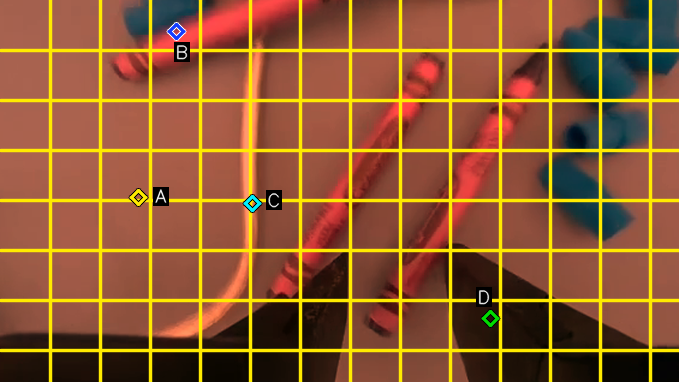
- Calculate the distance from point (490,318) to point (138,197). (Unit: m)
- 0.107 meters.
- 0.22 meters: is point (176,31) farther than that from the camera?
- No.
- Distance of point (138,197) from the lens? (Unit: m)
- 0.123 meters.
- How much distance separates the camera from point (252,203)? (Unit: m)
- 0.116 meters.
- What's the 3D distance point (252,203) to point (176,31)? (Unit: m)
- 0.055 meters.
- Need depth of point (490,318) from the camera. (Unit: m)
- 0.076 meters.
